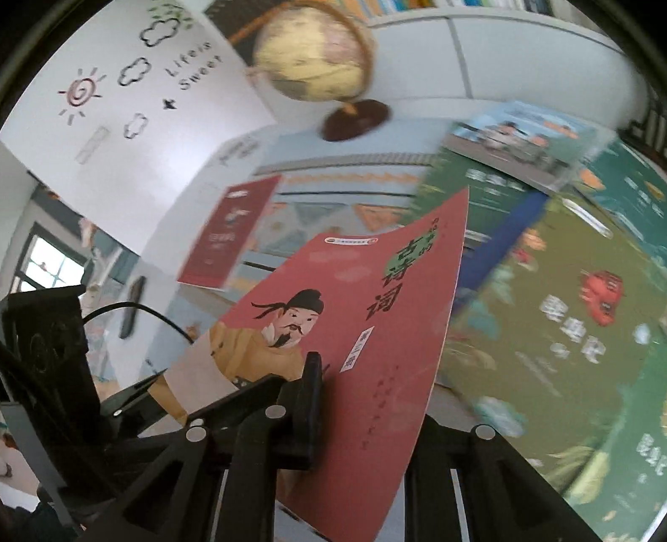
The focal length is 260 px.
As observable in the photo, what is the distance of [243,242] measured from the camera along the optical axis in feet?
1.238

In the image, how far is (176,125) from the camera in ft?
4.061

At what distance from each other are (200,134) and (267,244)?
1572 millimetres

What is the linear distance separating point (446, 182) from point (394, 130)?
6.61 inches

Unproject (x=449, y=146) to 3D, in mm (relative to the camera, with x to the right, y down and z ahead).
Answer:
(149, -166, 287)

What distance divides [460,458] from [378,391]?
0.039 metres

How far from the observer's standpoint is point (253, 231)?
381mm

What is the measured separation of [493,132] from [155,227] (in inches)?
66.33

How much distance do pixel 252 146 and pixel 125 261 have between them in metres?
1.309

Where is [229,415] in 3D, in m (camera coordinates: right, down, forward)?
(-0.046, 0.062, 0.095)

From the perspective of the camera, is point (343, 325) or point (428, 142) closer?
point (343, 325)

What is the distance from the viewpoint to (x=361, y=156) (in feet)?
1.192

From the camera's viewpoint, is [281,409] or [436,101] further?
[436,101]

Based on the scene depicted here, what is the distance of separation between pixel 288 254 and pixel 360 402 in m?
0.251

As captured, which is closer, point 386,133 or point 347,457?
point 347,457

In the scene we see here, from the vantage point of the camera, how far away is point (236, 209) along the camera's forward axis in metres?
0.441

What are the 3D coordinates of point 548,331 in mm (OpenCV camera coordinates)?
(159, 40, 140)

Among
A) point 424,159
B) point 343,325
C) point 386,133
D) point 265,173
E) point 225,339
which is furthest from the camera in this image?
point 265,173

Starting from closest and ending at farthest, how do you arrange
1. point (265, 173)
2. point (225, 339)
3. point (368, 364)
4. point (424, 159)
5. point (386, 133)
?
point (368, 364) → point (225, 339) → point (424, 159) → point (386, 133) → point (265, 173)

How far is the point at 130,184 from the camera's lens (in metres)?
1.118

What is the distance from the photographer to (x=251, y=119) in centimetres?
165.0

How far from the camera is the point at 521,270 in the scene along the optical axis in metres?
0.170

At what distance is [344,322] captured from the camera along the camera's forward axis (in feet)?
0.464
